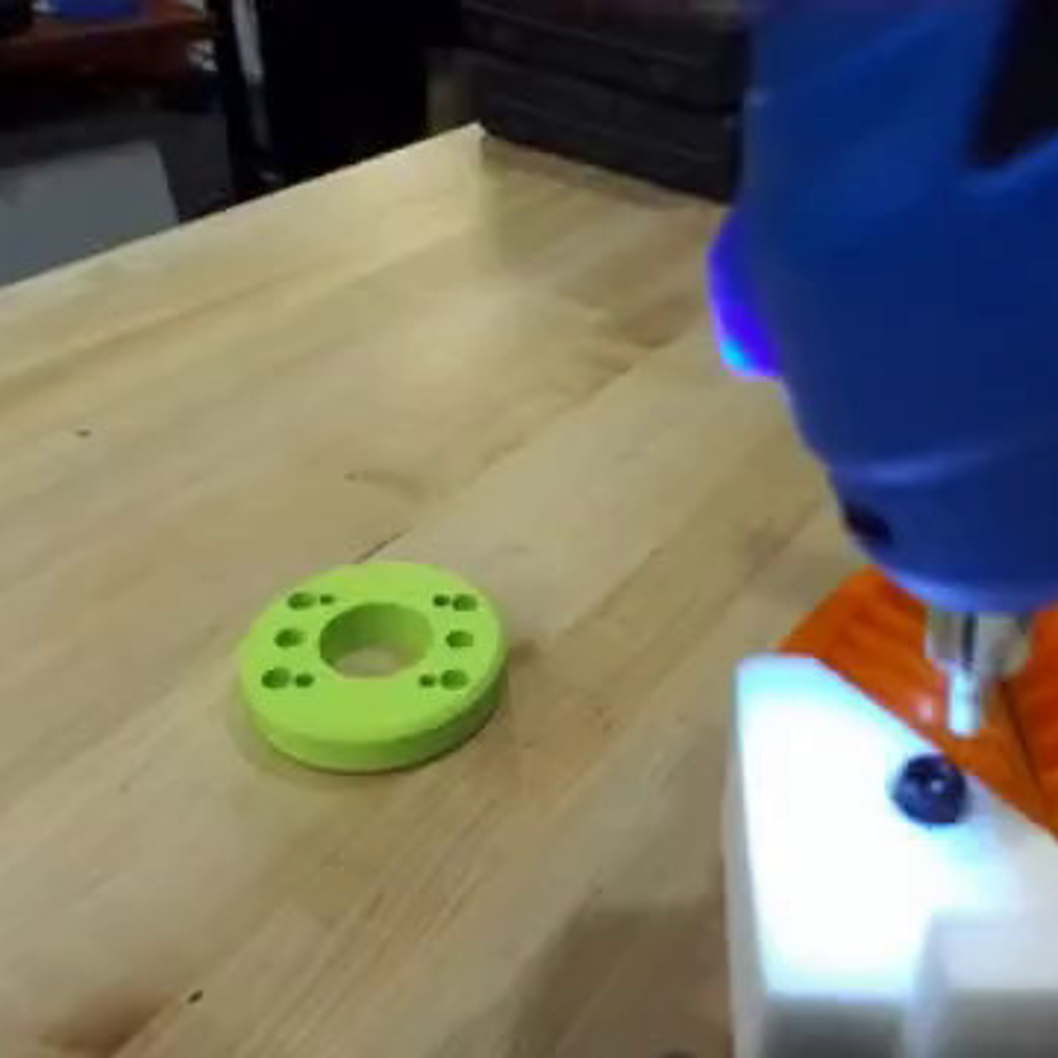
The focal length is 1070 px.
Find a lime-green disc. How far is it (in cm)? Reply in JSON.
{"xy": [374, 650], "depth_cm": 39.2}
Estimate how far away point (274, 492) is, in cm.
46.4
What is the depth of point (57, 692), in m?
0.366
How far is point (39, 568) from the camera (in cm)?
41.5
